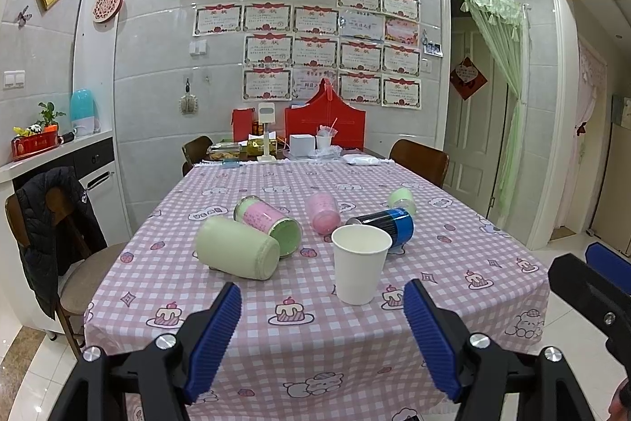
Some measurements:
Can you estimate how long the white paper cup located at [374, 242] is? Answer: 10.5 centimetres
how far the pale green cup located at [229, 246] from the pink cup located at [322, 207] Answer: 20.9 centimetres
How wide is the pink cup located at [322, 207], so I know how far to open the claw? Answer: 5.7 centimetres
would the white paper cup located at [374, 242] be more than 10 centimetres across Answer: no
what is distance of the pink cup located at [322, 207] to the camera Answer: 51.6 centimetres
